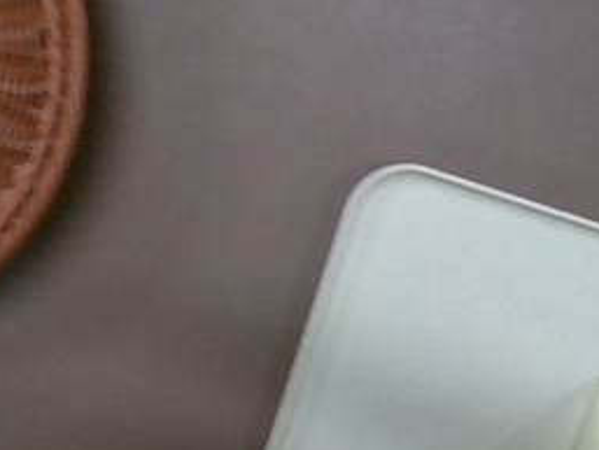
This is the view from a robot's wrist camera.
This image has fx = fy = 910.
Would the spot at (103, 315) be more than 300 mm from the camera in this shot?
Yep
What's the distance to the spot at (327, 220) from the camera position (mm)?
504 mm
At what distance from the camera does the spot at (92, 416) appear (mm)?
531 mm
